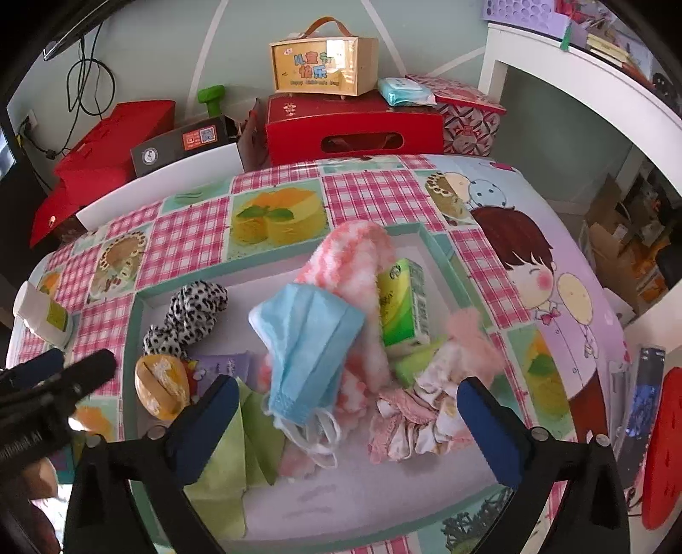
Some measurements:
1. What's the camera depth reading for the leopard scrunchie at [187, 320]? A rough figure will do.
17 centimeters
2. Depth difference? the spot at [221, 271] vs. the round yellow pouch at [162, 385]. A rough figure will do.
7 centimeters
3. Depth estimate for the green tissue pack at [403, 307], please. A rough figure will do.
17 centimeters
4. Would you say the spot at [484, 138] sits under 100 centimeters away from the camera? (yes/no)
Yes
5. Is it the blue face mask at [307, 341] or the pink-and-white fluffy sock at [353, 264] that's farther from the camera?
The pink-and-white fluffy sock
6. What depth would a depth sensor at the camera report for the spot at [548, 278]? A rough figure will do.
23 centimeters
